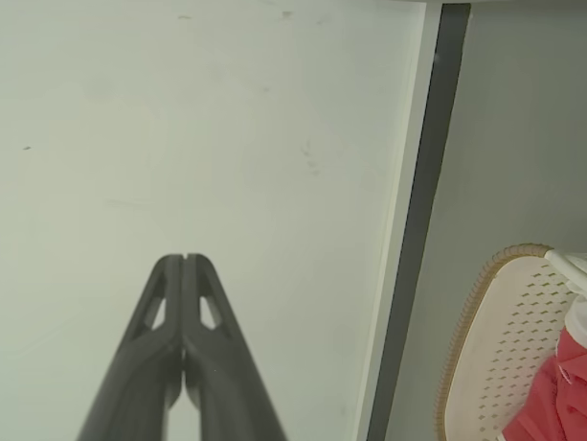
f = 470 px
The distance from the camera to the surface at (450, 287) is 75.6 cm.
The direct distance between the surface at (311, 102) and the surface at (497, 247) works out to 30.8 cm.
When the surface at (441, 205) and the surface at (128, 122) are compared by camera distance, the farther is the surface at (441, 205).
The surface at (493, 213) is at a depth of 67.1 cm.
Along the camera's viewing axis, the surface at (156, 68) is 59.0 cm out.
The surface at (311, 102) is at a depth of 66.6 cm.
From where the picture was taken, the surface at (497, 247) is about 66.3 cm away.
